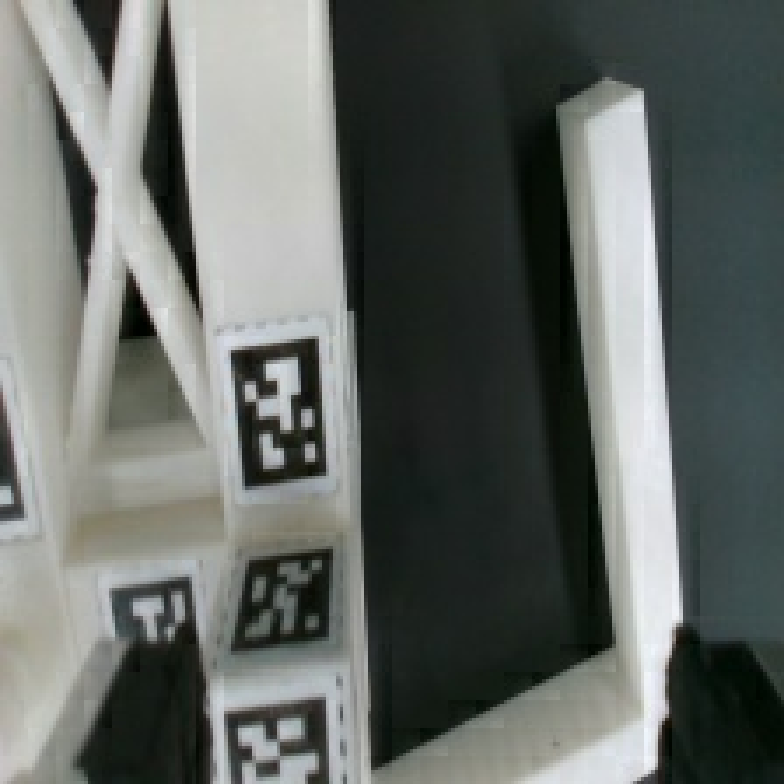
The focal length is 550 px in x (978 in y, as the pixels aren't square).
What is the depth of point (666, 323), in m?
0.241
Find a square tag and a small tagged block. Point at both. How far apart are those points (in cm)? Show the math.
Square tag: pixel (274, 379), depth ≈ 13.3 cm
Small tagged block: pixel (19, 502), depth ≈ 14.2 cm
Difference across the image ≈ 7.0 cm
Depth difference = 14.2 − 13.3 = 0.9 cm
Distance = √(difference across the image² + depth difference²) = √(7.0² + 0.9²) = 7.1 cm
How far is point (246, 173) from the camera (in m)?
0.126
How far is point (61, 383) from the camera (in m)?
0.148
